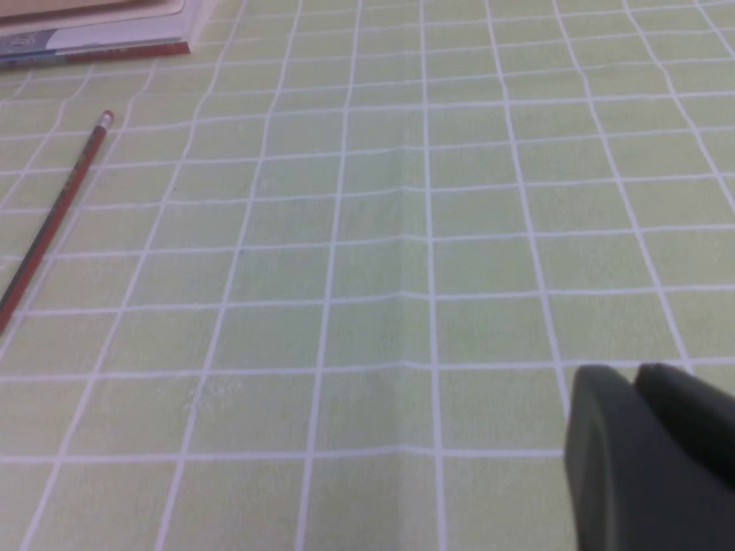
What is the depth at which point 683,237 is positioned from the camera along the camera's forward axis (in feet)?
1.05

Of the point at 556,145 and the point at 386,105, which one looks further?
the point at 386,105

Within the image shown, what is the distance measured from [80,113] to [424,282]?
28.3cm

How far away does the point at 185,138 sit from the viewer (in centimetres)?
42.6

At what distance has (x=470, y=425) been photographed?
0.26m

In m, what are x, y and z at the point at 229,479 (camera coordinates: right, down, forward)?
(-0.047, 0.071, 0.252)

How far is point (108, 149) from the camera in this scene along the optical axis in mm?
425

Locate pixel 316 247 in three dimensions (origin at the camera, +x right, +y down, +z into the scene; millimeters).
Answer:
(-21, -18, 340)

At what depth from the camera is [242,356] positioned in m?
0.29

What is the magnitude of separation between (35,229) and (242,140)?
0.413 feet

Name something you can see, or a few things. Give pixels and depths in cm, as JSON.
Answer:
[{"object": "pencil", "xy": [52, 219], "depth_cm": 37.3}]

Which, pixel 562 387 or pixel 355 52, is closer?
pixel 562 387

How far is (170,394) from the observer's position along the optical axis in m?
0.28

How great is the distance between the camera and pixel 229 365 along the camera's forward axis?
291 millimetres

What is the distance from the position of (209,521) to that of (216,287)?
4.66 inches

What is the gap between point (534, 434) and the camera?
0.25 m

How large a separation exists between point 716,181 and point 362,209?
0.17m
